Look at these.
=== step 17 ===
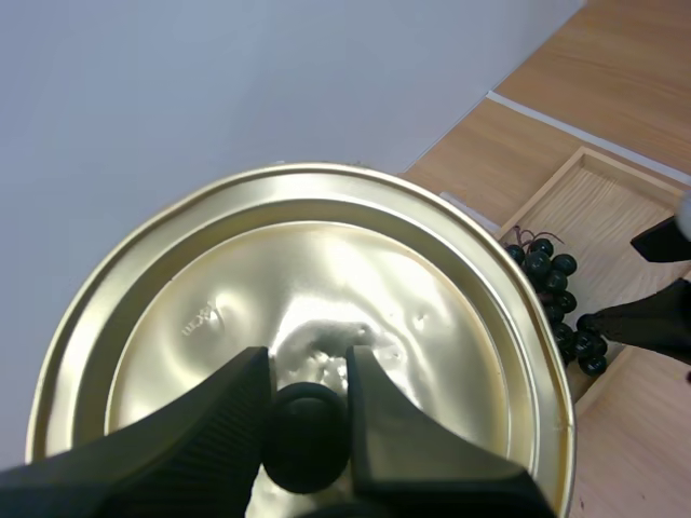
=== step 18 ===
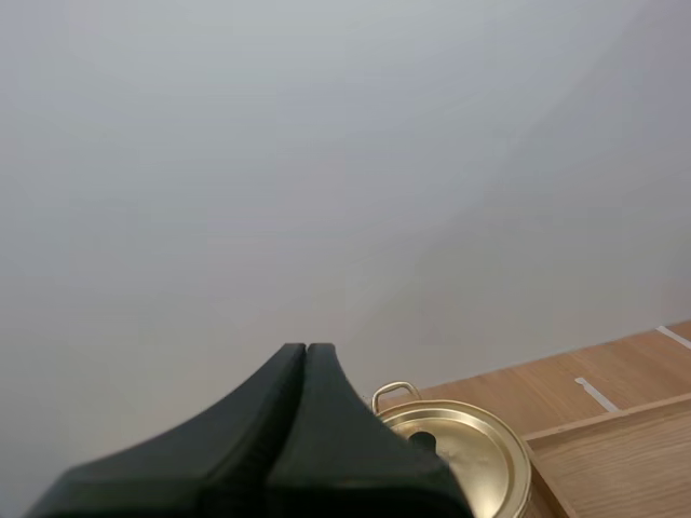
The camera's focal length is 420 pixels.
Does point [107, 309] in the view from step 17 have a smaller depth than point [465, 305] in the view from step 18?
yes
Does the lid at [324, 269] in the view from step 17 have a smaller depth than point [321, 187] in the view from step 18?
yes
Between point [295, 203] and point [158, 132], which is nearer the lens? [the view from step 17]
point [295, 203]
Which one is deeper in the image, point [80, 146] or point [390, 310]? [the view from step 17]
point [80, 146]
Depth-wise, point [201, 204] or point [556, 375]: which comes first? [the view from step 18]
point [201, 204]
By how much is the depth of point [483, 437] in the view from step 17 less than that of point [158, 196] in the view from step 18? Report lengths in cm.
31.2 centimetres
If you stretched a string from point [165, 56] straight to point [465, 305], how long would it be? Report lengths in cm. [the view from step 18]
44.2 centimetres
